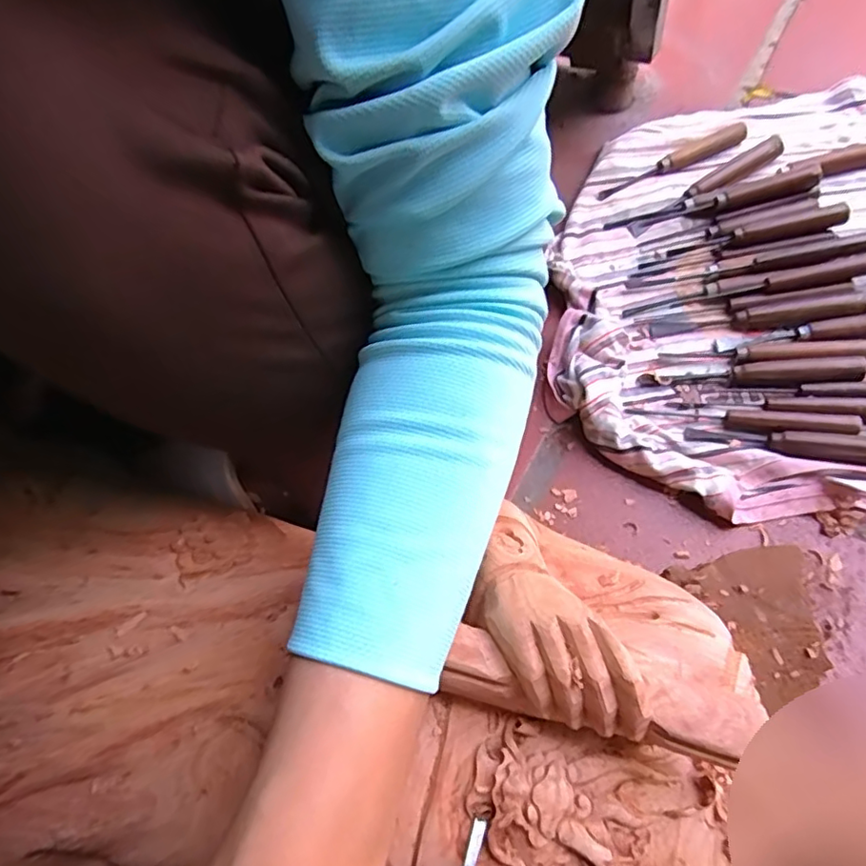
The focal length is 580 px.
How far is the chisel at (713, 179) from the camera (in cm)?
63.1
